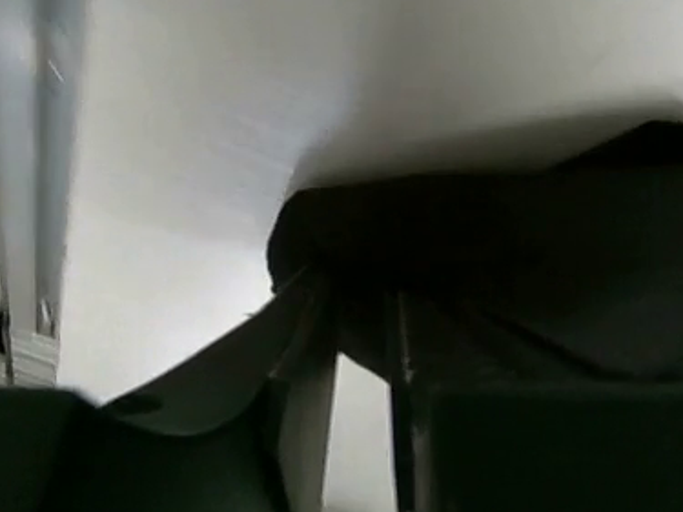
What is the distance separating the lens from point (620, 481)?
0.102ft

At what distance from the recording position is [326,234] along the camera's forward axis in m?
0.137

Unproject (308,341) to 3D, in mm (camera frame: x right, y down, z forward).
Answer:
(-4, 12, 103)

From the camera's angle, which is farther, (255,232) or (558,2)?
(255,232)

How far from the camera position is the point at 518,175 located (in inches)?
4.80

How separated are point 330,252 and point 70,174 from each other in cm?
6.7

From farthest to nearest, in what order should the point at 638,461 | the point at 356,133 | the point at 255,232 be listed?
1. the point at 255,232
2. the point at 356,133
3. the point at 638,461

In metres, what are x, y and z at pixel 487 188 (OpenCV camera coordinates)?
(0.026, -0.012, 0.124)

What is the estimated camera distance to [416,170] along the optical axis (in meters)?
0.129

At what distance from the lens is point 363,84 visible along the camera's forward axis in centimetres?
11.3

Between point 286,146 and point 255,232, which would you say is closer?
point 286,146

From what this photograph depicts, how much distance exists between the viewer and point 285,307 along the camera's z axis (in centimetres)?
11.3

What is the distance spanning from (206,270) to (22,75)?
0.078 m

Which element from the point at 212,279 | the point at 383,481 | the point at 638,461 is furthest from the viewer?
the point at 383,481

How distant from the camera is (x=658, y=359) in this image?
15.0 cm

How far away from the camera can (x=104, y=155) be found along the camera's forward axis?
15.2 cm

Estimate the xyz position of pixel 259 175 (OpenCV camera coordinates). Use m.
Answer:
(-0.016, -0.016, 0.144)

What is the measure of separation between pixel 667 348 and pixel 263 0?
107 millimetres

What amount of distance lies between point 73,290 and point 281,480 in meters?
0.156

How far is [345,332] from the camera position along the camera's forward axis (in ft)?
0.503

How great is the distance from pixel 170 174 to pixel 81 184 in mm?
27

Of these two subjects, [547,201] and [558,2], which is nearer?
[558,2]

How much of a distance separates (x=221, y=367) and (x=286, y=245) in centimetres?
5.9
